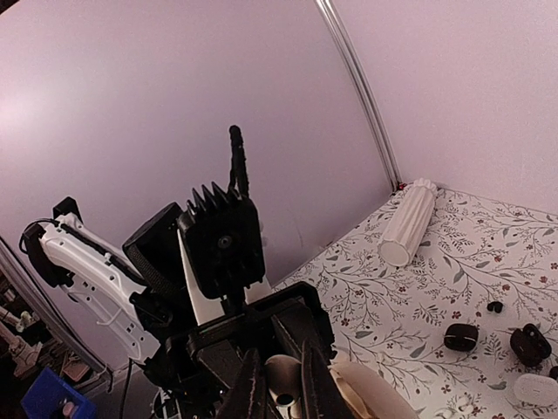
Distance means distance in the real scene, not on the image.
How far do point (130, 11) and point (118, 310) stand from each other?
2.011 ft

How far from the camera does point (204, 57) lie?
605mm

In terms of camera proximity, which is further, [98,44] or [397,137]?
[397,137]

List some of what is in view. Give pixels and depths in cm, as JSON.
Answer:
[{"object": "bud", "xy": [280, 379], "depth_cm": 7.3}, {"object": "lid", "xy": [370, 397], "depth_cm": 8.8}]

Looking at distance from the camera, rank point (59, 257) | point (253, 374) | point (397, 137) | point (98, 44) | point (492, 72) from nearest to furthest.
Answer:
point (253, 374)
point (59, 257)
point (492, 72)
point (98, 44)
point (397, 137)

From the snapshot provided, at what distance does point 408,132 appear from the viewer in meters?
0.740

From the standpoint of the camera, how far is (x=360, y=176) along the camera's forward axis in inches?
33.50

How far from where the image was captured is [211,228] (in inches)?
4.90

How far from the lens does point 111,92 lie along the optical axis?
0.538 metres

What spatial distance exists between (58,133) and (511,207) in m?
1.020

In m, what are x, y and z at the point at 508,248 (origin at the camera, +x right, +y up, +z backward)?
(0.447, -0.079, -0.459)

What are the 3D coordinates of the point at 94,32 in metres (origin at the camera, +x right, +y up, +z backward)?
(-0.406, 0.383, -0.485)

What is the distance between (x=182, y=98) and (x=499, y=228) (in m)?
0.746

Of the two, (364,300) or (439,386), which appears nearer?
(439,386)

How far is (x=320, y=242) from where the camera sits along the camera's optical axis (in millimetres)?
840

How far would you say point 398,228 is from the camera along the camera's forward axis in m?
0.569

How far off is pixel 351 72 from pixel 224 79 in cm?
36.0

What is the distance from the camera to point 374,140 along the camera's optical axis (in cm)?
84.5
